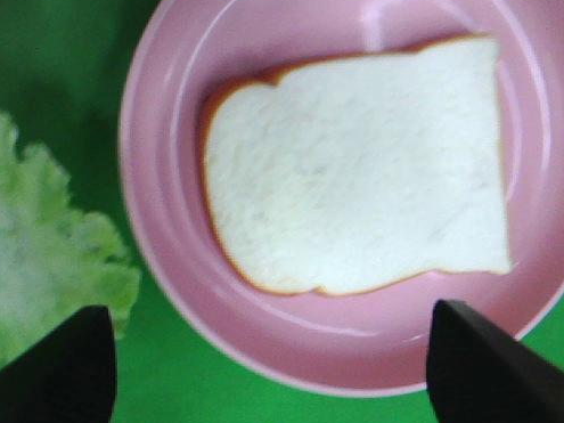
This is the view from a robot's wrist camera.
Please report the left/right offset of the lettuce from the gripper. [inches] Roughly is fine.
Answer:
left: 3 in
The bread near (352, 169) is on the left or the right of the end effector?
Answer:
right
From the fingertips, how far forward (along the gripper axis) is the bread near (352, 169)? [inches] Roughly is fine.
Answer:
4 in
